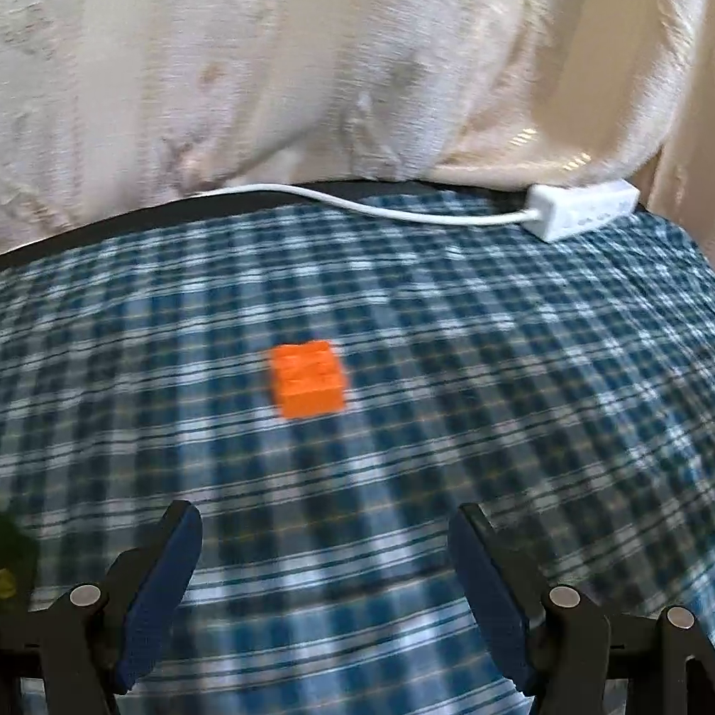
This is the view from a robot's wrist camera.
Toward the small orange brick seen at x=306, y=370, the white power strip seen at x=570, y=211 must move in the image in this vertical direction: down.
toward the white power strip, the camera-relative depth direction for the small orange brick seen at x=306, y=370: farther
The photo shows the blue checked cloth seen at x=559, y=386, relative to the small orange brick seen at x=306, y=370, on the right.
